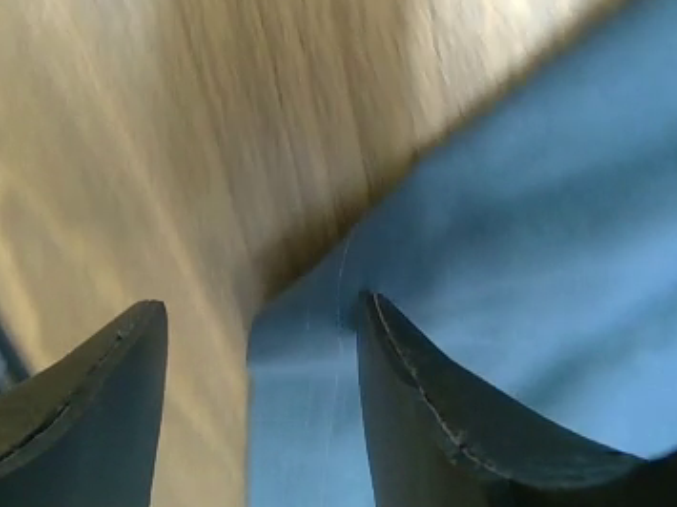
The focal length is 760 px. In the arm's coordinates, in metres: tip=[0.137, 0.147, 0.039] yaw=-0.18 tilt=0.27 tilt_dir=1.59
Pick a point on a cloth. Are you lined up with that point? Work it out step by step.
Cloth: pixel (649, 246)
Going straight down, the gripper lands at: (266, 253)
Gap right in the picture ≈ 0.074 m
Gap up in the picture ≈ 0.014 m
Picture right, in the arm's axes = (cos(yaw), sin(yaw)) = (cos(-0.18), sin(-0.18)) = (0.984, -0.179)
Picture up, in the arm's axes = (-sin(yaw), cos(yaw)) = (0.179, 0.984)
Move = gap right * picture right + gap up * picture up = 0.074 * (0.984, -0.179) + 0.014 * (0.179, 0.984) = (0.075, 0.001) m
Goal = tip + move = (0.137, 0.147) + (0.075, 0.001) = (0.212, 0.148) m
Distance to move = sqrt(0.075^2 + 0.001^2) = 0.075 m
Lined up (within 0.02 m)? 0.075 >= 0.02, so no
